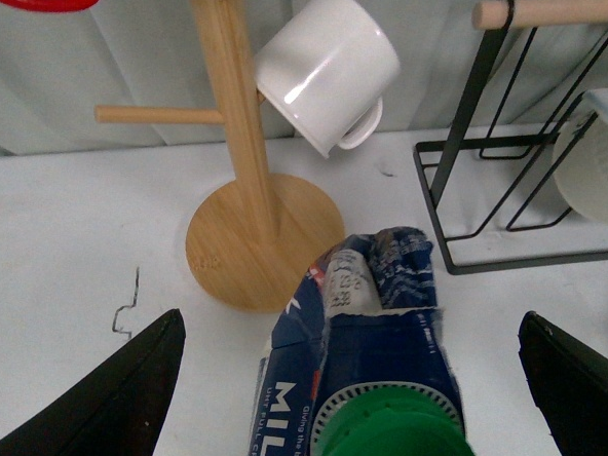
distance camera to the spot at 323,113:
21.4 centimeters
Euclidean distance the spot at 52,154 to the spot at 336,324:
41.3 centimeters
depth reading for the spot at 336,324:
8.5 centimeters
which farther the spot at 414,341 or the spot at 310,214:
The spot at 310,214
